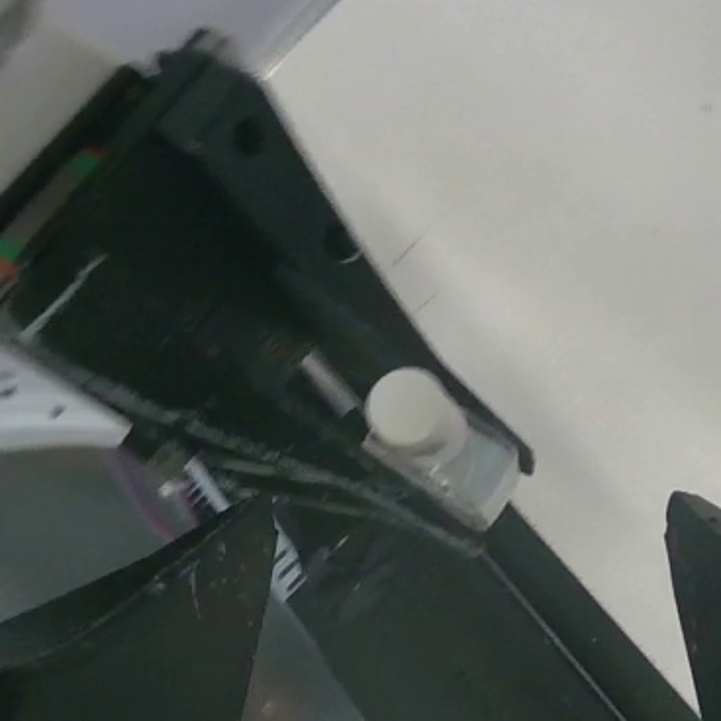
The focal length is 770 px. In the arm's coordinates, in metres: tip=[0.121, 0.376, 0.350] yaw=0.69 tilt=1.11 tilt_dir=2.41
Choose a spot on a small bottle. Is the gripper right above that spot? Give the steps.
Small bottle: at (441, 447)
Going straight down, the gripper lands at: (635, 556)
Gap right in the picture ≈ -0.010 m
Gap up in the picture ≈ 0.015 m
Picture right, in the arm's axes = (cos(yaw), sin(yaw)) = (cos(0.69), sin(0.69)) = (0.771, 0.637)
Picture up, in the arm's axes = (-sin(yaw), cos(yaw)) = (-0.637, 0.771)
Move = gap right × picture right + gap up × picture up = -0.010 × (0.771, 0.637) + 0.015 × (-0.637, 0.771) = (-0.017, 0.005) m
New position = tip + move = (0.121, 0.376) + (-0.017, 0.005) = (0.104, 0.381) m
Distance to move = √((-0.017)² + 0.005²) = 0.018 m
Lined up (within 0.02 m)? 0.018 < 0.02, so yes
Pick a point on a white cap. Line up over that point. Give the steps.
White cap: at (416, 418)
Going straight down, the gripper lands at: (635, 556)
Gap right in the picture ≈ -0.011 m
Gap up in the picture ≈ 0.018 m
Picture right, in the arm's axes = (cos(yaw), sin(yaw)) = (cos(0.69), sin(0.69)) = (0.771, 0.637)
Picture up, in the arm's axes = (-sin(yaw), cos(yaw)) = (-0.637, 0.771)
Move = gap right × picture right + gap up × picture up = -0.011 × (0.771, 0.637) + 0.018 × (-0.637, 0.771) = (-0.020, 0.007) m
New position = tip + move = (0.121, 0.376) + (-0.020, 0.007) = (0.101, 0.383) m
Distance to move = √((-0.020)² + 0.007²) = 0.021 m
Already lined up (within 0.02 m)? 0.021 ≥ 0.02, so no
